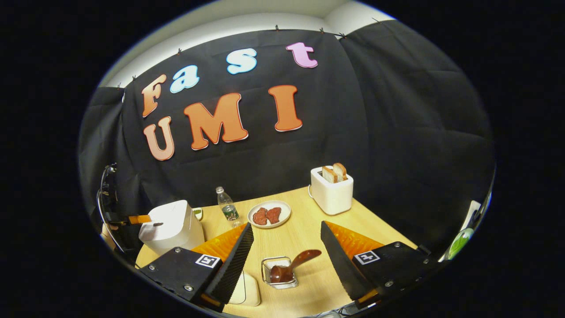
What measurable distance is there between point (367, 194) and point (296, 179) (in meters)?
0.57

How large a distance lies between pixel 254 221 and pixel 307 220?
0.23 m

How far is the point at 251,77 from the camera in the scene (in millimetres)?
665

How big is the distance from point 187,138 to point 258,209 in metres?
0.63

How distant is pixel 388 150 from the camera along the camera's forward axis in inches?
26.99

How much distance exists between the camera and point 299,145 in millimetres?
827

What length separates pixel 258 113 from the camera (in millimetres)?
736

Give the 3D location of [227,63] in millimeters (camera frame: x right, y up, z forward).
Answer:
(-348, 682, 609)

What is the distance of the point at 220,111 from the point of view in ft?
2.27

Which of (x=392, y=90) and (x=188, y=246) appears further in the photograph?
(x=392, y=90)

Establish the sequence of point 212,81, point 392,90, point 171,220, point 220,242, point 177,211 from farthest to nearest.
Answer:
point 212,81 > point 392,90 > point 177,211 > point 171,220 > point 220,242

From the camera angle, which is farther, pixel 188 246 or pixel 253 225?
pixel 253 225

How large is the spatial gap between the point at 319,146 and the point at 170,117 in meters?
0.98

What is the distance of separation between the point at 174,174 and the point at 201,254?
973mm

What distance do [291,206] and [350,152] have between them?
571mm

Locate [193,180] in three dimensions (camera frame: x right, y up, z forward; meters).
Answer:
(-0.592, -0.135, 0.783)

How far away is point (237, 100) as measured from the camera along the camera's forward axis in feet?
2.27

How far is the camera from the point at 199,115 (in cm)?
67.3

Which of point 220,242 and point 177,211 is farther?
point 177,211

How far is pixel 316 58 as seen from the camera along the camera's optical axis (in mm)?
674

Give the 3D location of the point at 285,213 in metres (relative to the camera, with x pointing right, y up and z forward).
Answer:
(0.007, -0.257, 0.593)

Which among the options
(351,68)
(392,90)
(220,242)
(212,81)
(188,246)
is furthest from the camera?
(351,68)

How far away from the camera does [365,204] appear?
936 mm
